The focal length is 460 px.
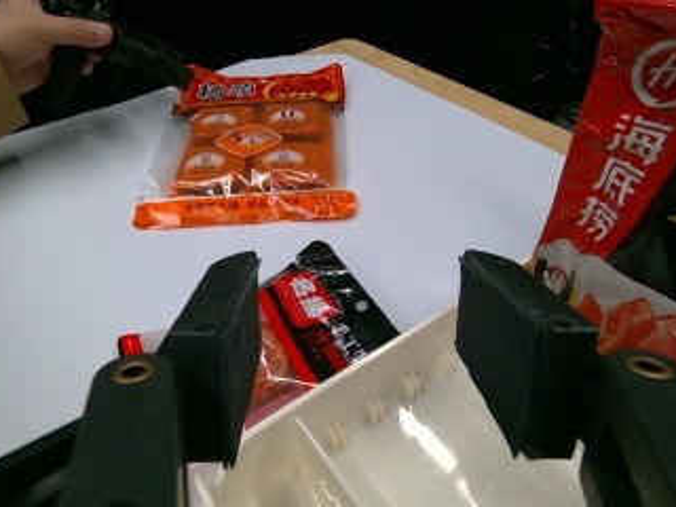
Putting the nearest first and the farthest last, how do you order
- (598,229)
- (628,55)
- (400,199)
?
1. (628,55)
2. (598,229)
3. (400,199)

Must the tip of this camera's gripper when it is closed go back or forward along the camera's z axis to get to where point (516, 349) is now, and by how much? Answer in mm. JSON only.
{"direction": "back", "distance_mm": 35}

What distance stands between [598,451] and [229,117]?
444mm

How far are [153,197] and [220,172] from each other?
6.2 cm

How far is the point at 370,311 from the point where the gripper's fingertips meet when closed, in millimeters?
179

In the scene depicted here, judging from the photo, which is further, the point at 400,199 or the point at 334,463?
the point at 400,199

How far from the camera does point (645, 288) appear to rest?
19.0 centimetres

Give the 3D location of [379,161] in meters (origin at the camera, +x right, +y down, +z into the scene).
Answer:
(0.038, -0.085, 0.429)

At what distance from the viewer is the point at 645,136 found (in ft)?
0.60

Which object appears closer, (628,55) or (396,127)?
(628,55)

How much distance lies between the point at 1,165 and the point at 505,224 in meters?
0.47

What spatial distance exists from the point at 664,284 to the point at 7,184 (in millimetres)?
497

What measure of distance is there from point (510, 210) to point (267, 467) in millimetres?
273

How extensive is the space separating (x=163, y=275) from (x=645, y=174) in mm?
292

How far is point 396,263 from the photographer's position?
336 mm

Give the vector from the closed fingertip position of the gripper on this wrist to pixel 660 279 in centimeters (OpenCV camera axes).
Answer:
(12.1, 0.4, 7.1)

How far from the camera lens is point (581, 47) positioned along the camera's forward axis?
68.95 inches

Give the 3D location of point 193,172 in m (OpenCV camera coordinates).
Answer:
(-0.122, -0.069, 0.382)

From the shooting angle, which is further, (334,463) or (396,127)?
(396,127)

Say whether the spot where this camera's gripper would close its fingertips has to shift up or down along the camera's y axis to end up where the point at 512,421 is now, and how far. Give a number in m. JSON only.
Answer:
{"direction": "down", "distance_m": 0.022}

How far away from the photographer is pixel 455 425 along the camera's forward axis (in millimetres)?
246

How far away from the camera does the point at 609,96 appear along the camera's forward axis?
7.44 inches

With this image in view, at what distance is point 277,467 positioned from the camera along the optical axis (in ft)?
0.71

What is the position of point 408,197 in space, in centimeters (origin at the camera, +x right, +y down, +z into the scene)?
(5.9, -4.7, 38.9)

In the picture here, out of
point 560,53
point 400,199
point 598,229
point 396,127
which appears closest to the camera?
point 598,229

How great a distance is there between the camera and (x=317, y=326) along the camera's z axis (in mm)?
283

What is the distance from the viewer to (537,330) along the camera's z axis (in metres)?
0.07
